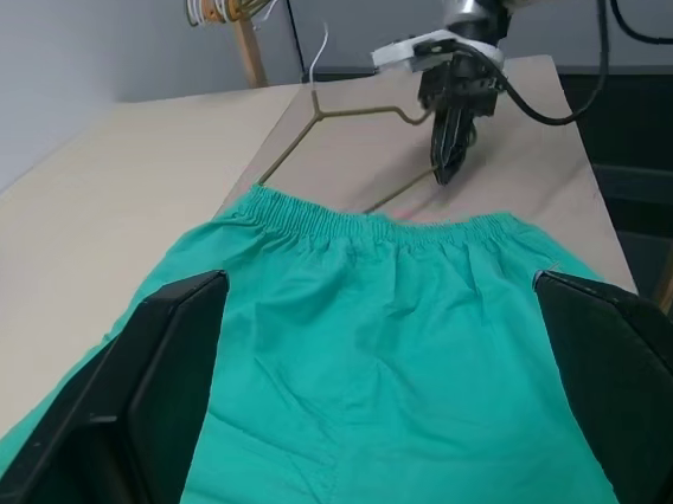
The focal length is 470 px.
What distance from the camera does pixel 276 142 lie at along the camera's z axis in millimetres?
613

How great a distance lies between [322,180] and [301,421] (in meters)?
0.298

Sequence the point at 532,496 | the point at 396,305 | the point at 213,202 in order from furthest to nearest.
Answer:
the point at 213,202
the point at 396,305
the point at 532,496

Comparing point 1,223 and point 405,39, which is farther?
point 1,223

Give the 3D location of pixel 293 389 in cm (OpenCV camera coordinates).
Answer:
(-2.8, 8.7, 29.1)

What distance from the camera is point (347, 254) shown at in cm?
36.6

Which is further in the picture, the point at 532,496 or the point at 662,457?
the point at 532,496

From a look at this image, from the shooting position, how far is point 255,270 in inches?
14.58

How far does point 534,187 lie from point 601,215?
6.6cm

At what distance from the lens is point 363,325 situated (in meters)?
0.311

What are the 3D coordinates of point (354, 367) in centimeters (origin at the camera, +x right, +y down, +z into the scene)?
(1.1, 7.3, 29.3)

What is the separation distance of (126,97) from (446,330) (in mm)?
840

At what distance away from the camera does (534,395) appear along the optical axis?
260 millimetres

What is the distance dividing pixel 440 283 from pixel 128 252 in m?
0.323

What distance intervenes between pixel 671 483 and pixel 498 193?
0.394 meters

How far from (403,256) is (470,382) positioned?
0.372ft

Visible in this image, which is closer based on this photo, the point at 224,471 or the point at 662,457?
the point at 662,457

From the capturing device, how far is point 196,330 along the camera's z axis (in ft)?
0.273

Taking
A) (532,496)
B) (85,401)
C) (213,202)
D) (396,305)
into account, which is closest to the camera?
(85,401)

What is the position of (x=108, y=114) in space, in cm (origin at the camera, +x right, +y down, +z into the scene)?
(-41.5, -25.1, 84.1)

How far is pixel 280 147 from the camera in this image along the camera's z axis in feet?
1.973

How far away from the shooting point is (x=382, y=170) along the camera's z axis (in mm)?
503

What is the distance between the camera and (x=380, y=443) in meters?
0.258
